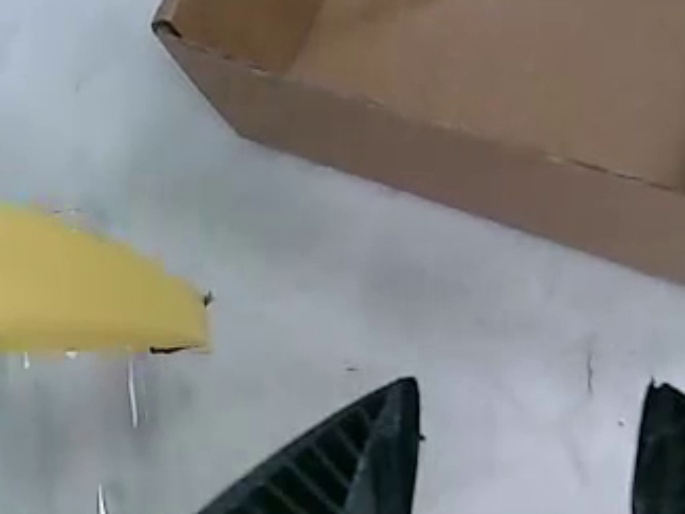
1. which is nearer, the open brown cardboard box at (511,184) or the surface at (5,140)
Answer in a sentence.
Pretty sure it's the open brown cardboard box at (511,184).
